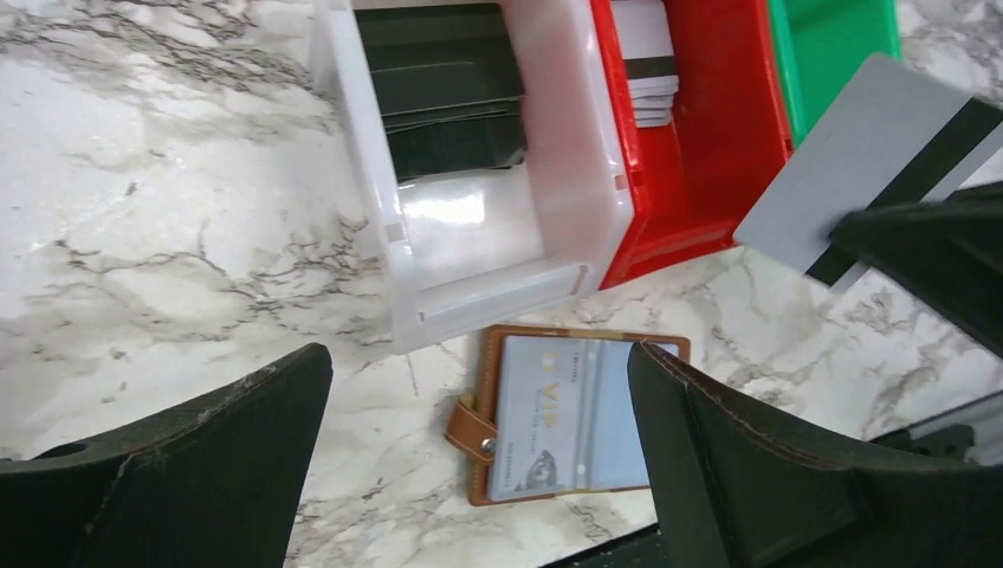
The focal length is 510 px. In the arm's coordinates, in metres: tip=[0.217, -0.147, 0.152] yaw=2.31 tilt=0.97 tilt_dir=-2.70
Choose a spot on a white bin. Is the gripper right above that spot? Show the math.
White bin: pixel (499, 239)
Going straight down, the gripper lands at: (403, 338)
Error right in the image ≈ 0.065 m
Error up in the image ≈ 0.054 m
Image right, in the arm's axes = (cos(yaw), sin(yaw)) = (cos(2.31), sin(2.31)) = (-0.674, 0.739)
Image up, in the arm's axes = (-sin(yaw), cos(yaw)) = (-0.739, -0.674)
Move = error right * image right + error up * image up = 0.065 * (-0.674, 0.739) + 0.054 * (-0.739, -0.674) = (-0.084, 0.012) m
Goal = tip + move = (0.217, -0.147) + (-0.084, 0.012) = (0.133, -0.135) m
Distance to move = sqrt((-0.084)^2 + 0.012^2) = 0.085 m
Lined up (within 0.02 m)? 0.085 >= 0.02, so no
